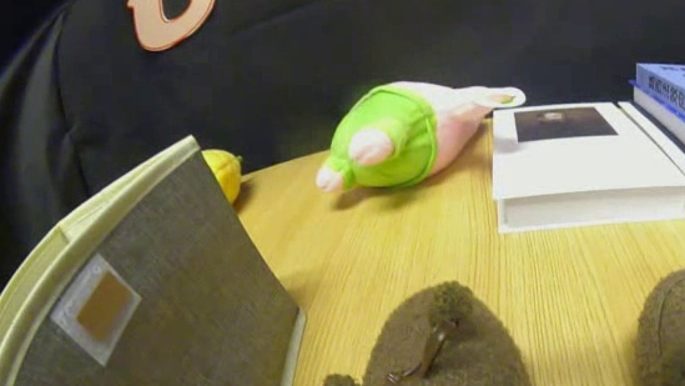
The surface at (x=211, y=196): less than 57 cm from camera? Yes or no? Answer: Yes
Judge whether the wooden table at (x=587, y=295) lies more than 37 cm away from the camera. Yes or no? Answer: No
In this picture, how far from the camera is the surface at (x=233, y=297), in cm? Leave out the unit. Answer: 24.1
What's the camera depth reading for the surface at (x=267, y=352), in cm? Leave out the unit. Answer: 24.7
